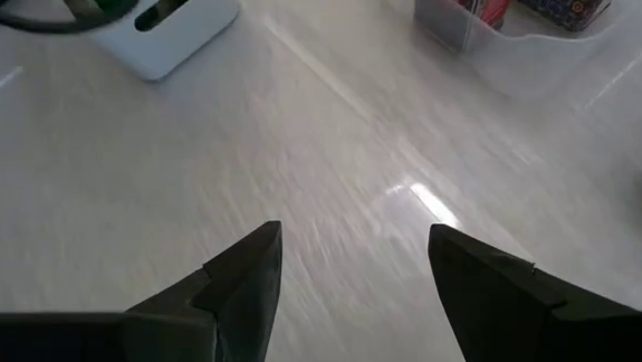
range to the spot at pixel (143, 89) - 37.4cm
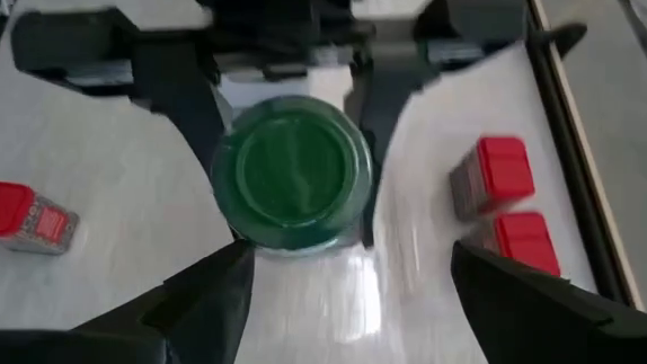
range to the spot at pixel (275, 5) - 13.4cm
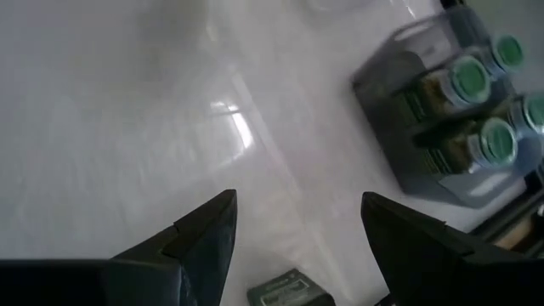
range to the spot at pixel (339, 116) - 33.5cm
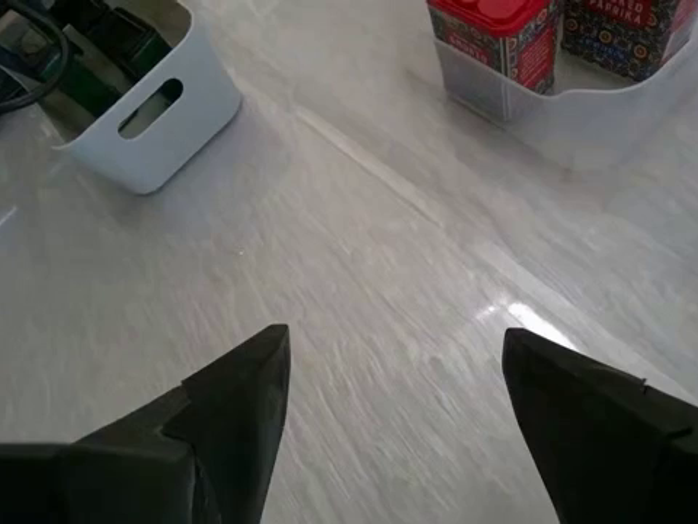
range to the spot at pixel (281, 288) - 33.0cm
